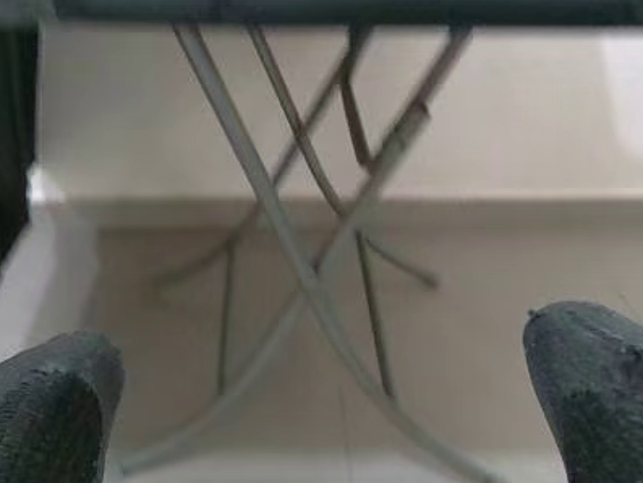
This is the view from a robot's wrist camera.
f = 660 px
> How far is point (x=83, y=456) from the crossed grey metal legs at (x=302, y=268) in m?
Approx. 0.724 meters.
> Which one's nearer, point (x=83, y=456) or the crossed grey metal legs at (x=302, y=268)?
Point (x=83, y=456).
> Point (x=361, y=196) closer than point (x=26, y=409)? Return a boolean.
False
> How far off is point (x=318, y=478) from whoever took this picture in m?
Approx. 0.998 meters.
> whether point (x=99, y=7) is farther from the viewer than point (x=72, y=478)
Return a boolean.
True
